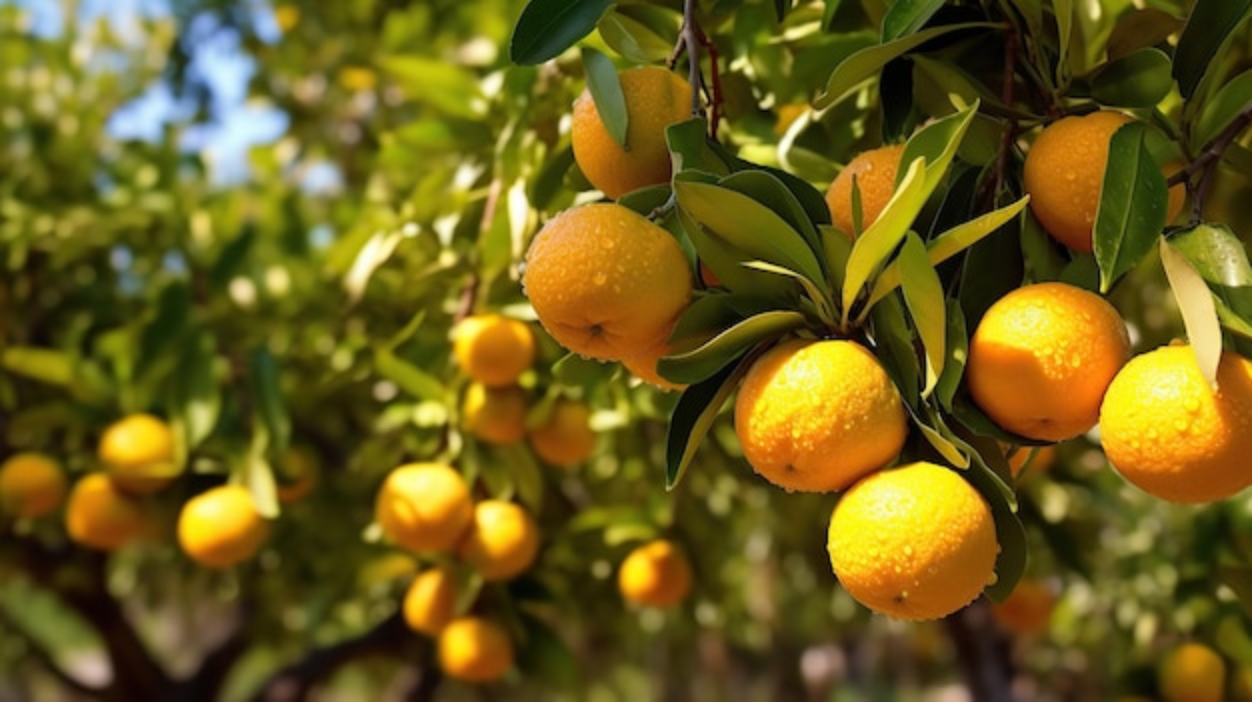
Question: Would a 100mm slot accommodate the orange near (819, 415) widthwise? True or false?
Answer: true

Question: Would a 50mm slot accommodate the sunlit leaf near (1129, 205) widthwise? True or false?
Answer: true

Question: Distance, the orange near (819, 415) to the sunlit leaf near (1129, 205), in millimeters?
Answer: 153

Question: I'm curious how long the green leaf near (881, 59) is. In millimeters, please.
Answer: 86

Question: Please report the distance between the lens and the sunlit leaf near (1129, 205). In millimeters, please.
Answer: 700

